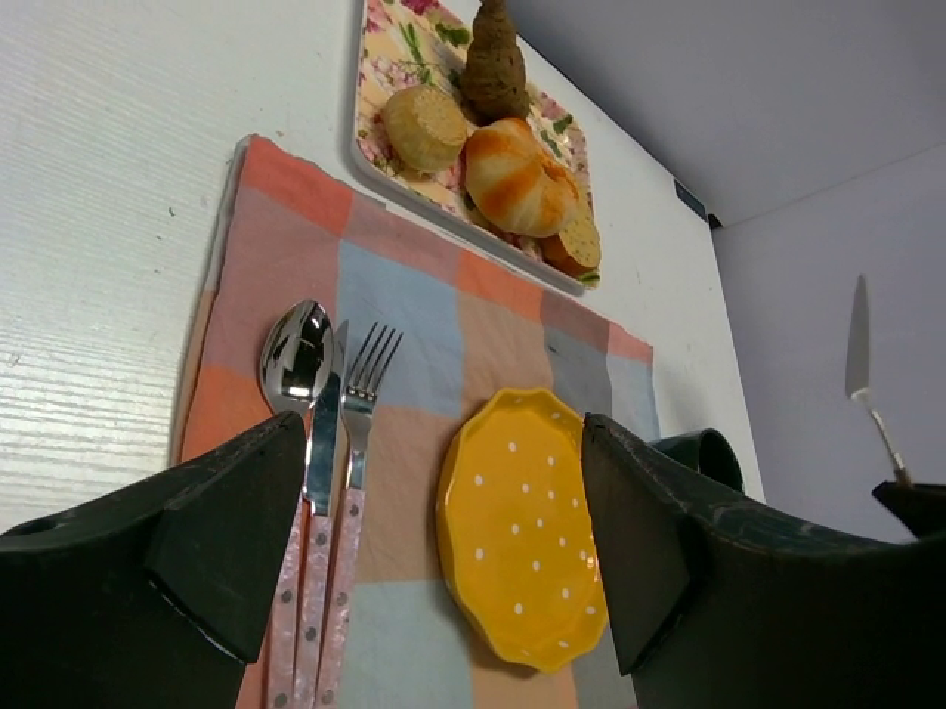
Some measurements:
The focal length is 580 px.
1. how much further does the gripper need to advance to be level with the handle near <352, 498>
0.063 meters
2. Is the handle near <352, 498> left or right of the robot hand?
Left
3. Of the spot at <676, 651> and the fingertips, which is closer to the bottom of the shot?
The spot at <676, 651>
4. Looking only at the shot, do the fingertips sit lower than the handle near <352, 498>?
No
